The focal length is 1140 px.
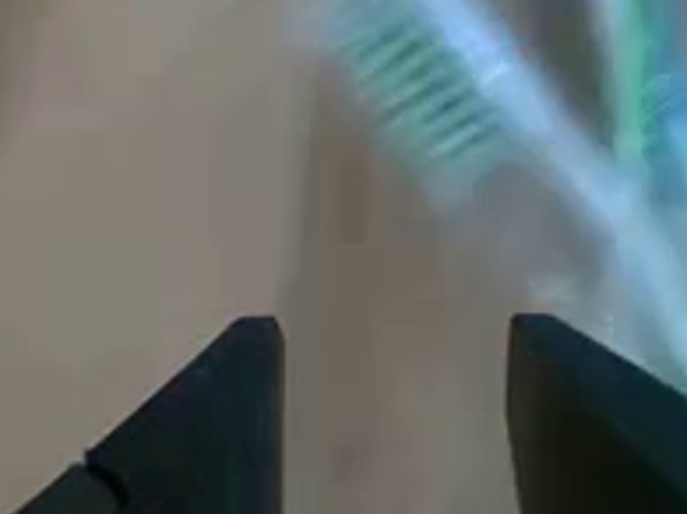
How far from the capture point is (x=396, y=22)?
160 mm

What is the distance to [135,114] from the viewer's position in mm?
145

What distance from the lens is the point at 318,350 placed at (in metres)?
0.153

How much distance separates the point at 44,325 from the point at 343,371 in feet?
0.133

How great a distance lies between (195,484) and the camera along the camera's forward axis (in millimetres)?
73

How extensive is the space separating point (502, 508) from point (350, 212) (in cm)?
4.6

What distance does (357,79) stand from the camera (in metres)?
0.159

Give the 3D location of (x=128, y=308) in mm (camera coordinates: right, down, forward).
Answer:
(-27, 6, 143)

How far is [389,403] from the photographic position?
157 mm

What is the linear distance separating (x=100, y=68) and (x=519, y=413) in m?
0.071

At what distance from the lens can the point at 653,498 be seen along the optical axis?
76 mm

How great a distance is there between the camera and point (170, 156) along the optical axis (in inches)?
5.76

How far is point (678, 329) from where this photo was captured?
0.170m

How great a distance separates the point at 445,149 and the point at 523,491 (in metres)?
0.070

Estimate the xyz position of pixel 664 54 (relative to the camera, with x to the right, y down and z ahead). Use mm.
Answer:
(48, -30, 171)

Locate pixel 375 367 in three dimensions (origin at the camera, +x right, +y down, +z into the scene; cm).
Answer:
(0.4, 1.5, 15.7)

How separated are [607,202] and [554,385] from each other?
80mm
